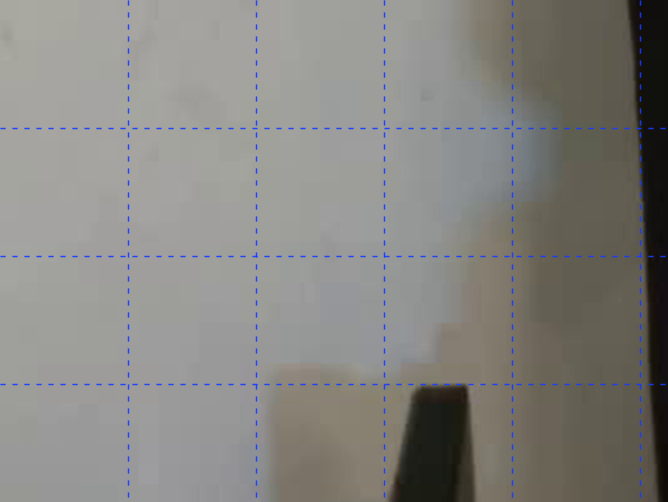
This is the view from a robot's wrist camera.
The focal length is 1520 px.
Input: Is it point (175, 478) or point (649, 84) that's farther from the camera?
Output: point (175, 478)
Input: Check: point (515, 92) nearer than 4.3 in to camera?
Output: nope
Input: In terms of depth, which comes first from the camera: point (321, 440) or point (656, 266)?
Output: point (656, 266)
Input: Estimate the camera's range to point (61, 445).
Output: 10.4 in
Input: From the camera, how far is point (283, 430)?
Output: 9.8 in
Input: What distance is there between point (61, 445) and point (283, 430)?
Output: 1.6 in
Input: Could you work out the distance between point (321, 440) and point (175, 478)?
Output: 1.0 in
